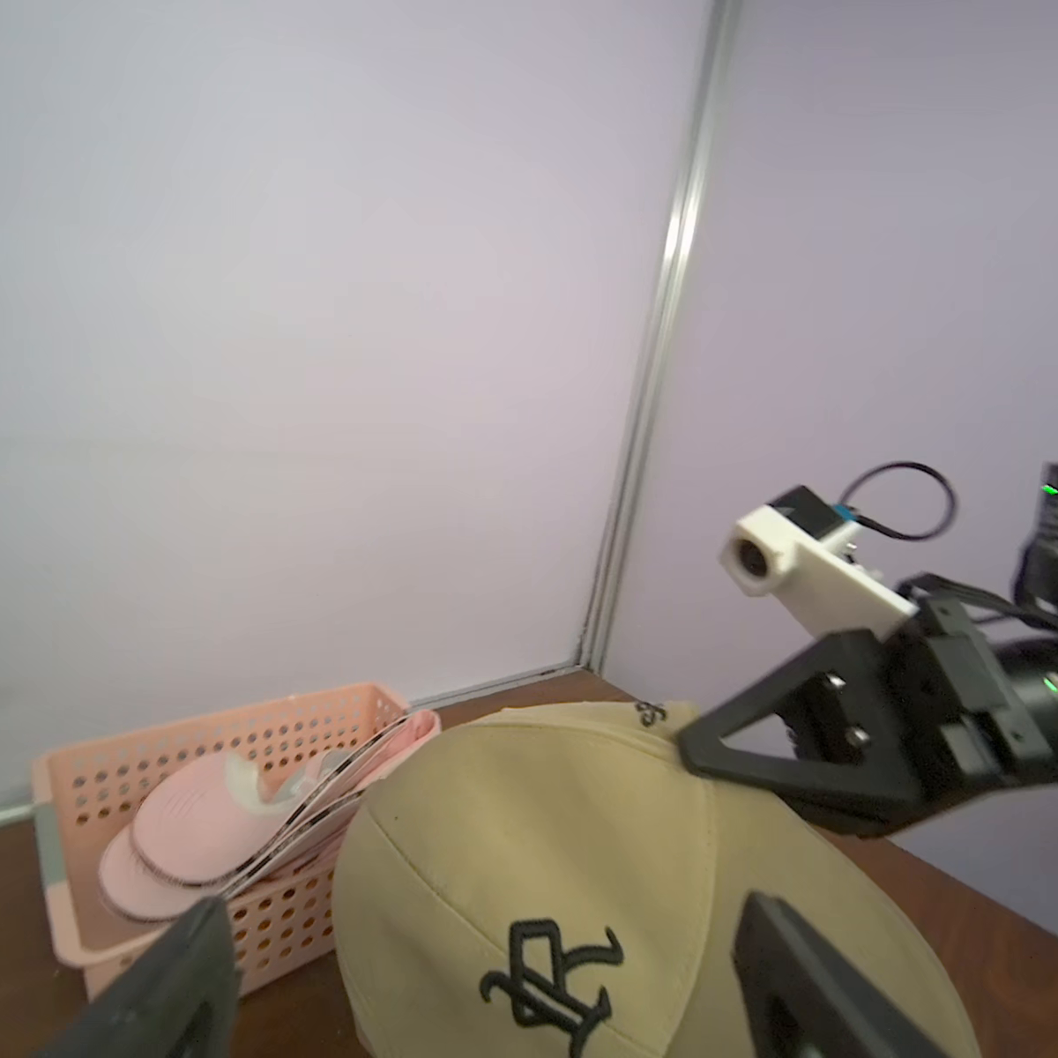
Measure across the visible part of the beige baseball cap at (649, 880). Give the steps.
Physical size ≈ 19.6 cm
Edge pixels: (335, 880), (869, 880)
Size in the image = 869 − 335 = 534 px
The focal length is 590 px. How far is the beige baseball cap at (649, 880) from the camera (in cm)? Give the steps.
Depth = focal length × physical size / size in the image = 590 × 19.6 / 534 = 21.7 cm
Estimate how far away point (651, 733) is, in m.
0.23
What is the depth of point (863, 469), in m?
0.65
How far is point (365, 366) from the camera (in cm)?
59.5
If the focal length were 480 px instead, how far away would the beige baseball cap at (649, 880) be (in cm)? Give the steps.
Depth = focal length × physical size / size in the image = 480 × 19.6 / 534 = 17.6 cm
